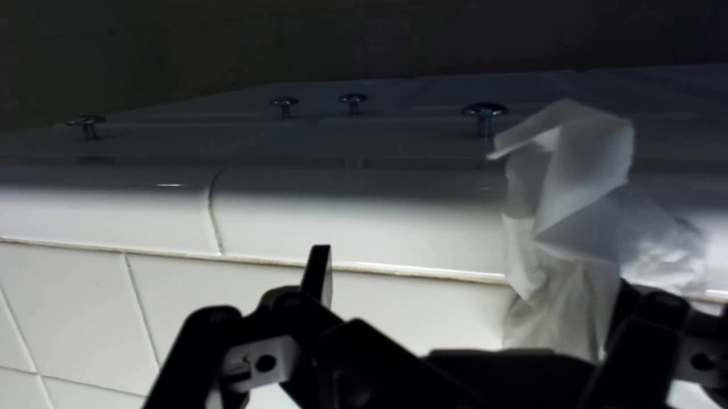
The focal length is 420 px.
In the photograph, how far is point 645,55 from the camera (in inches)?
34.89

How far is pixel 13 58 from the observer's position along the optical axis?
130.6 cm

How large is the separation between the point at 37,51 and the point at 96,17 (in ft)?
0.83

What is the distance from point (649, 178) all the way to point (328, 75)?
1.01 metres

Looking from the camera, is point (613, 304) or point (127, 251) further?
point (127, 251)

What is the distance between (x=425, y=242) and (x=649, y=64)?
0.98 m

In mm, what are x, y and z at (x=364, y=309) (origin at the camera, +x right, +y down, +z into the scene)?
(-1, 48, 193)

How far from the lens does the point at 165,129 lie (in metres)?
0.40

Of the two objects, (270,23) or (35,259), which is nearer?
(35,259)

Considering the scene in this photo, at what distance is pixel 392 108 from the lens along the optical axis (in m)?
0.43

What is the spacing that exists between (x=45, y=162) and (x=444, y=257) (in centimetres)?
24.9

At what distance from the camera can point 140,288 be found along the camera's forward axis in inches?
9.13

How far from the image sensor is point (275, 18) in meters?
1.07

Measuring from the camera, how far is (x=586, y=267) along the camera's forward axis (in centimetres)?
13.8

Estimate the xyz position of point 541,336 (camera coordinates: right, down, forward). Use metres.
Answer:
(0.063, 0.046, 0.150)

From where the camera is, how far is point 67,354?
0.28m

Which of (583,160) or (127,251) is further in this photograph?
(127,251)

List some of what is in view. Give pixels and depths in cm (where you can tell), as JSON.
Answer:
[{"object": "pale drawer fronts", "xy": [187, 133]}, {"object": "crumpled white tissue", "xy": [579, 193], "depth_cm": 13.1}]
